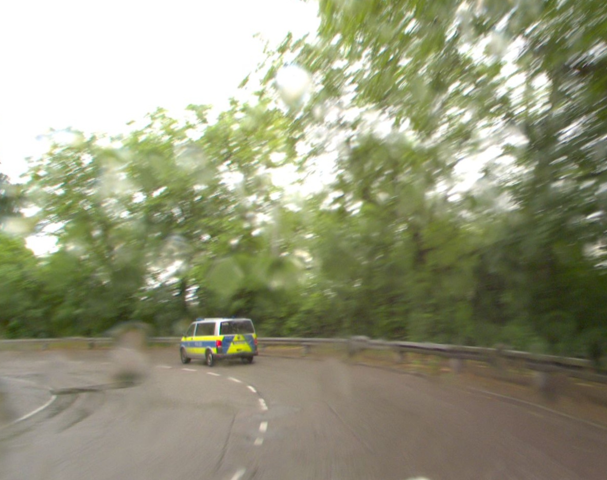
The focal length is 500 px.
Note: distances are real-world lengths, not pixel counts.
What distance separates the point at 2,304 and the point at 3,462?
41.3 m

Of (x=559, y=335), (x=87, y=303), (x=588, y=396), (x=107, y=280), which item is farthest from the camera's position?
(x=107, y=280)

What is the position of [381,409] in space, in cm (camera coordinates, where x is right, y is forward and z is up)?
(135, 839, -291)

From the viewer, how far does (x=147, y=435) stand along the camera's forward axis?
809cm

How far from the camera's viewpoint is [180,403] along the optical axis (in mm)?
11508

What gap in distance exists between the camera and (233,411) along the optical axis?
9730 millimetres

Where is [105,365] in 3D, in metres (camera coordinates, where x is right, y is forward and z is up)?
(-9.26, 26.66, -6.16)

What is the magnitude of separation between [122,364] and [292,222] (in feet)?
55.6

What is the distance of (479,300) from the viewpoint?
15.0m

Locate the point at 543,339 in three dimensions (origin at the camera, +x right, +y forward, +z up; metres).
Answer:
(6.09, 11.53, -2.40)

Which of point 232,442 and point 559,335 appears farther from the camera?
point 559,335

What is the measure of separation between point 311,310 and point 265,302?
2702mm

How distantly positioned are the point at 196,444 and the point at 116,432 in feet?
7.22

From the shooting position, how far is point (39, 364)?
99.1 feet

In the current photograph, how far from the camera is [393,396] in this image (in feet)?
31.6

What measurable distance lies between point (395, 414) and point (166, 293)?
29023 mm

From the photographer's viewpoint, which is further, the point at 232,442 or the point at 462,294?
the point at 462,294

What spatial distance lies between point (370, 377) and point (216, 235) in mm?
19876

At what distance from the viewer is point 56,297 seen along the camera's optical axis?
4317 cm

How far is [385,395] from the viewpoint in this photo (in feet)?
33.1

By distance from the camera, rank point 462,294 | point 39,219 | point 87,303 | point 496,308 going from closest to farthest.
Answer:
point 496,308 → point 462,294 → point 39,219 → point 87,303

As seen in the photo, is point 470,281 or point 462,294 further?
point 462,294

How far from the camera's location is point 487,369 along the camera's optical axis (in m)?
12.4
